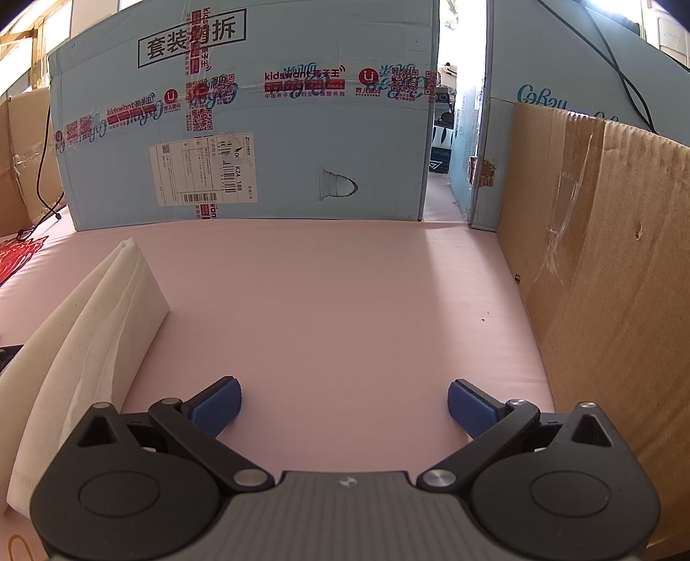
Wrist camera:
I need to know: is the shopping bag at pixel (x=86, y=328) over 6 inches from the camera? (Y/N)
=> N
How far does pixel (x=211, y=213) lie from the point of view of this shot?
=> From the viewpoint of this photo, pixel (x=211, y=213) is 12.8 inches away.
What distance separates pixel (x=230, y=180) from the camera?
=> In this image, the depth of pixel (x=230, y=180) is roughly 11.9 inches.
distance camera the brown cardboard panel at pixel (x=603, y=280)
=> The depth at the brown cardboard panel at pixel (x=603, y=280) is 4.2 inches.
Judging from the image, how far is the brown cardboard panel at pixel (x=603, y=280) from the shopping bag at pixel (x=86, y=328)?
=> The straight-line distance between the brown cardboard panel at pixel (x=603, y=280) and the shopping bag at pixel (x=86, y=328) is 8.7 inches.
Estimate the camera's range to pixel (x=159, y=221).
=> Along the camera's viewing axis, pixel (x=159, y=221) is 13.0 inches out.
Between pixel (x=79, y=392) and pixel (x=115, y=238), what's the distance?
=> Pixel (x=79, y=392) and pixel (x=115, y=238) sit about 11.5 inches from each other.
